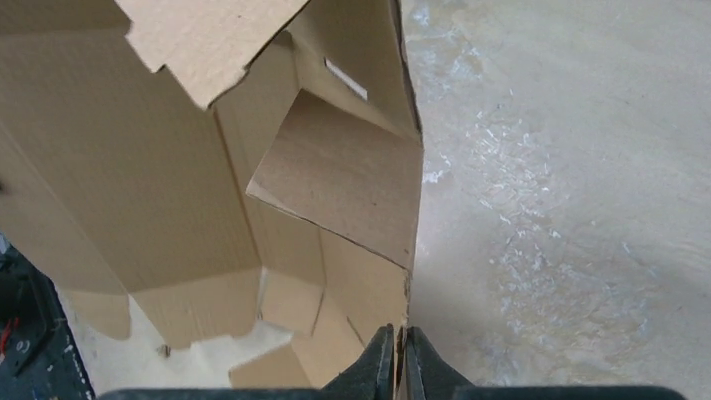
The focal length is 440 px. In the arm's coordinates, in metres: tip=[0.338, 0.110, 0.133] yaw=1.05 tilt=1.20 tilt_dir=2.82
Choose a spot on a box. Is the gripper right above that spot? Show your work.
Box: pixel (199, 149)
Going straight down, the gripper lands at: (499, 353)
Gap right in the picture: about -0.110 m
Gap up in the picture: about 0.094 m
Picture right, in the arm's axes = (cos(yaw), sin(yaw)) = (cos(1.05), sin(1.05)) = (0.498, 0.867)
Picture up, in the arm's axes = (-sin(yaw), cos(yaw)) = (-0.867, 0.498)
Move = gap right * picture right + gap up * picture up = -0.110 * (0.498, 0.867) + 0.094 * (-0.867, 0.498) = (-0.136, -0.049) m
Target = tip + move = (0.338, 0.110) + (-0.136, -0.049) = (0.202, 0.061) m
Distance to move = sqrt((-0.136)^2 + (-0.049)^2) = 0.145 m
Lined up (within 0.02 m)? 0.145 >= 0.02, so no
